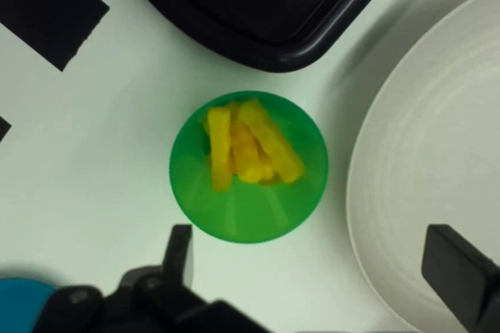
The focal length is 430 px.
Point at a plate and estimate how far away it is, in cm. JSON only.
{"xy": [474, 161], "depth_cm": 28.7}
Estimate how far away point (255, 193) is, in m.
0.26
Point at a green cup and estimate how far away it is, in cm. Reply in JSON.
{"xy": [248, 214], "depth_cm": 24.3}
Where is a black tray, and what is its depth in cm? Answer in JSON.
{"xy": [269, 18], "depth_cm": 26.0}
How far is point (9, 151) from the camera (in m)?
0.29
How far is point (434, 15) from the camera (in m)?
0.27
